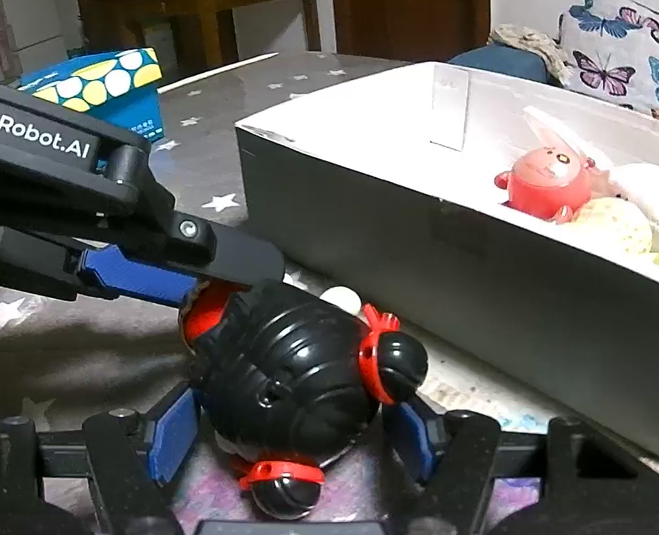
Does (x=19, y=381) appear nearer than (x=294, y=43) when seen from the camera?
Yes

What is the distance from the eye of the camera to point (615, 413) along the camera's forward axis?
150 mm

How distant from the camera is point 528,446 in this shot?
0.088m

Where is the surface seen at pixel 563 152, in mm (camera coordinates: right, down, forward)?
(130, -63, 239)

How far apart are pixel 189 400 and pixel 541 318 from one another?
118 mm

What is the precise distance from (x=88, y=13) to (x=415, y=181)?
4707mm

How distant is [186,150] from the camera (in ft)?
1.345

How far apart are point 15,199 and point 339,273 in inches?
6.15

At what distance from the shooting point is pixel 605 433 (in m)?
0.156

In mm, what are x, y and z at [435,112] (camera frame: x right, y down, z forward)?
(84, -121, 356)

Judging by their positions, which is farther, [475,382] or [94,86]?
[94,86]

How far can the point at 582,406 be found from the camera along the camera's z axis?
16.1 cm

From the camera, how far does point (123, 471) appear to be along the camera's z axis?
0.069 meters

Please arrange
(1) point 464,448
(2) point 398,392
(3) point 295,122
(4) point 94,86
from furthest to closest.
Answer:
(4) point 94,86 > (3) point 295,122 > (2) point 398,392 > (1) point 464,448

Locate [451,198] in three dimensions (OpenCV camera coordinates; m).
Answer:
(0.042, -0.024, 0.159)

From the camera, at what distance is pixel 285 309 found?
0.126 m

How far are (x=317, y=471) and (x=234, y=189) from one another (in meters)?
0.249

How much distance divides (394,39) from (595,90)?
1.368m

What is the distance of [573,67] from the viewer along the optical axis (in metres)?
1.336

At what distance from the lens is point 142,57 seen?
1.265 ft

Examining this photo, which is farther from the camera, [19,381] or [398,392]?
[19,381]

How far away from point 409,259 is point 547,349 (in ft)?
0.212

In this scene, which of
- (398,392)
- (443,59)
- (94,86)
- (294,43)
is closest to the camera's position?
(398,392)
